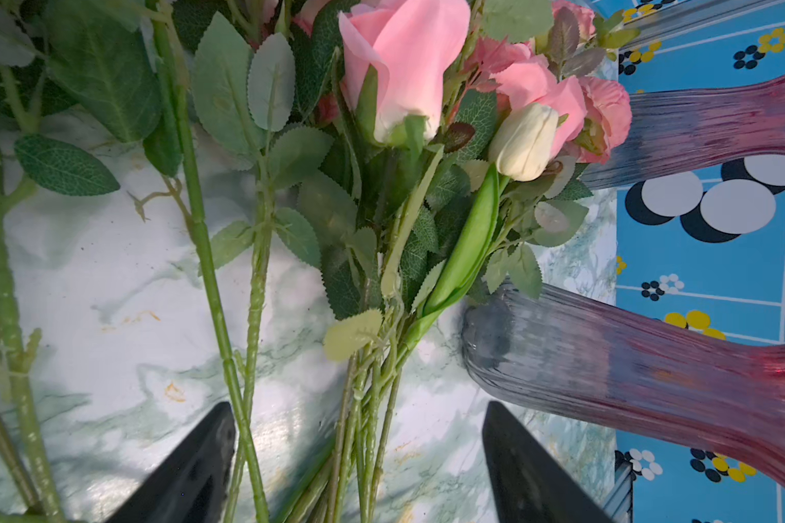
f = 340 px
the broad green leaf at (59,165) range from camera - 0.131 metres
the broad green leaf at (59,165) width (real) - 0.018 metres
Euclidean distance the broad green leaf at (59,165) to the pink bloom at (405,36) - 0.144 metres
